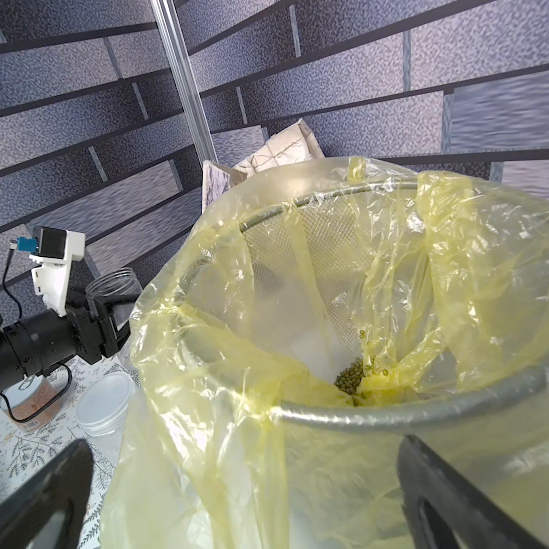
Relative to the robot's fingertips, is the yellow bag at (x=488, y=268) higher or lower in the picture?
higher

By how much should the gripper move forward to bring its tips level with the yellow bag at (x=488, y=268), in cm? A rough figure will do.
13 centimeters

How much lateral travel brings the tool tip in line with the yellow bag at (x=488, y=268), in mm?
167 millimeters to the right

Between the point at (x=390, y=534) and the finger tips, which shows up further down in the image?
the point at (x=390, y=534)

